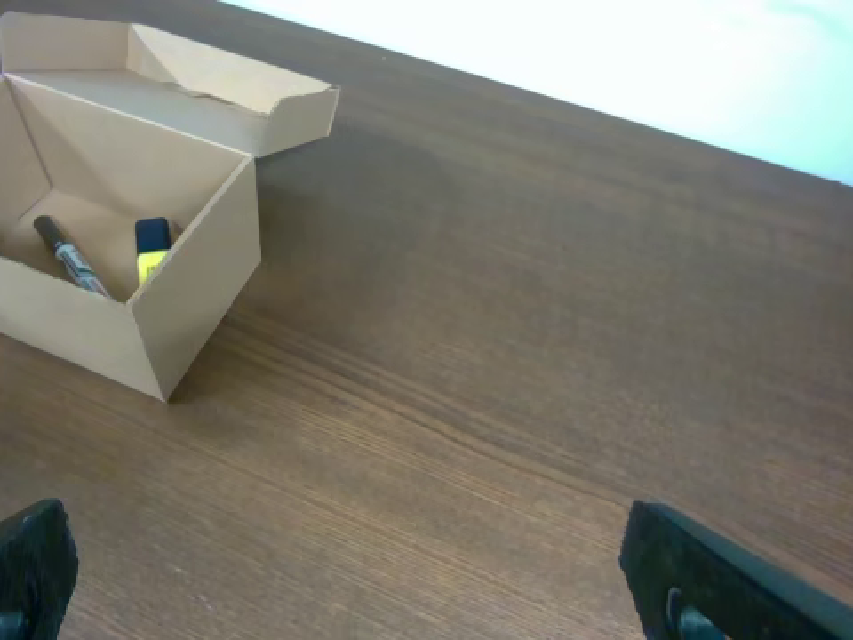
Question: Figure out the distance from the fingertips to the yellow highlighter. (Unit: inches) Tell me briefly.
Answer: My estimate: 15.0 inches.

